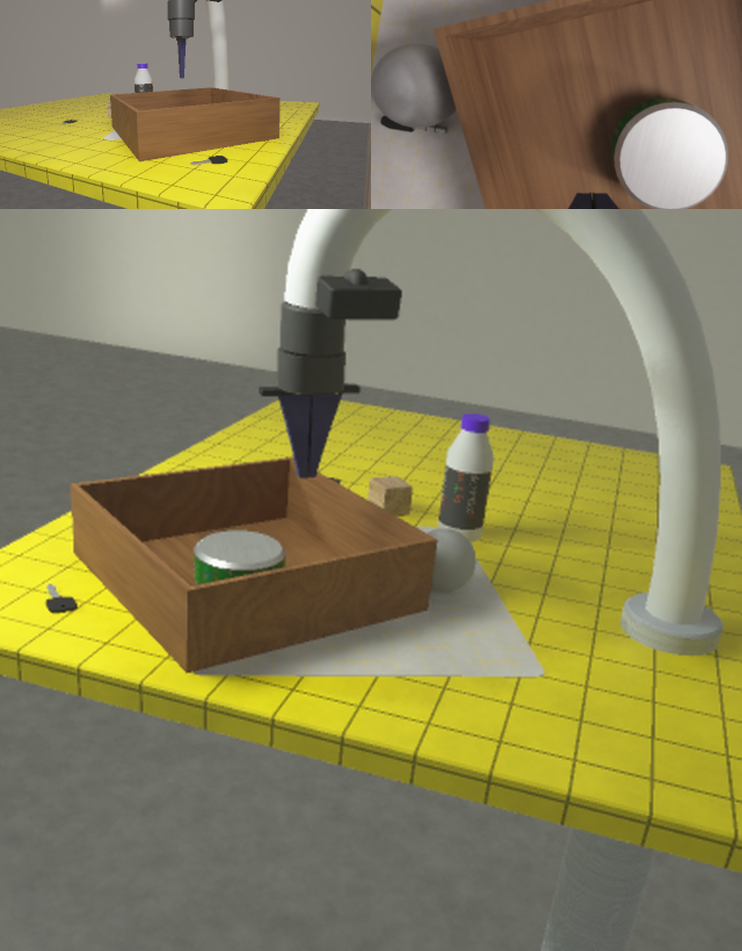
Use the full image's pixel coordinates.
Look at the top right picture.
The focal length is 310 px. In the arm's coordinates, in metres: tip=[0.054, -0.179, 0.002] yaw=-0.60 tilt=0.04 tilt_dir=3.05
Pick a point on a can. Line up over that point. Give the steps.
Can: pixel (669, 154)
Where the gripper would land: (589, 145)
Offset right in the picture: about 0.058 m
Offset up in the picture: about 0.006 m, after correcting for the viewing angle (in raw pixels, the point is below the landing spot)
Picture right, in the arm's axes = (cos(yaw), sin(yaw)) = (cos(-0.60), sin(-0.60)) = (0.825, -0.565)
Picture up, in the arm's axes = (-sin(yaw), cos(yaw)) = (0.565, 0.825)
Move = offset right * picture right + offset up * picture up = 0.058 * (0.825, -0.565) + 0.006 * (0.565, 0.825) = (0.051, -0.028) m
Goal = tip + move = (0.054, -0.179) + (0.051, -0.028) = (0.105, -0.207) m
Length of the move = sqrt(0.051^2 + (-0.028)^2) = 0.058 m
Lined up already (within 0.02 m)? 0.058 >= 0.02, so no
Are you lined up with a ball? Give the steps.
Ball: pixel (412, 86)
Where the gripper would land: (589, 145)
Offset right in the picture: about -0.118 m
Offset up in the picture: about 0.054 m
Picture right, in the arm's axes = (cos(yaw), sin(yaw)) = (cos(-0.60), sin(-0.60)) = (0.825, -0.565)
Picture up, in the arm's axes = (-sin(yaw), cos(yaw)) = (0.565, 0.825)
Move = offset right * picture right + offset up * picture up = -0.118 * (0.825, -0.565) + 0.054 * (0.565, 0.825) = (-0.067, 0.111) m
Goal = tip + move = (0.054, -0.179) + (-0.067, 0.111) = (-0.013, -0.068) m
Length of the move = sqrt((-0.067)^2 + 0.111^2) = 0.130 m
Lined up (within 0.02 m)? 0.130 >= 0.02, so no
